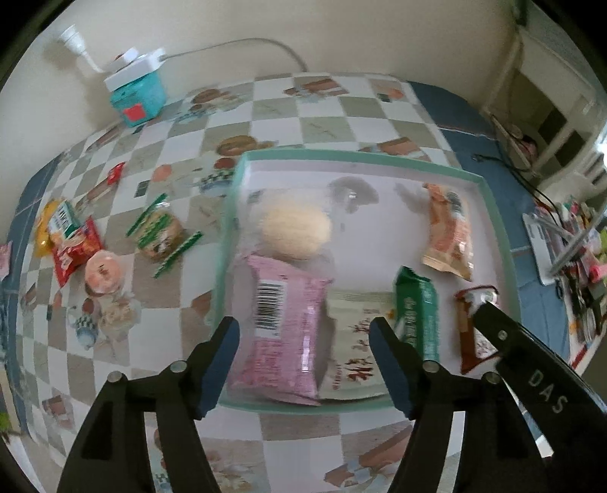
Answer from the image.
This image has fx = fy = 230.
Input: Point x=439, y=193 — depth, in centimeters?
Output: 20.0 centimeters
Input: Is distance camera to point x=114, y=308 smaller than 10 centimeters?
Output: No
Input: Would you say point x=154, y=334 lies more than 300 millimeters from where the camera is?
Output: No
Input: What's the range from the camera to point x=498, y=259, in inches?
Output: 7.8 inches
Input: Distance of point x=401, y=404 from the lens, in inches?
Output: 2.7 inches
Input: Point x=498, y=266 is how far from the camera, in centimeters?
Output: 19.7 centimeters
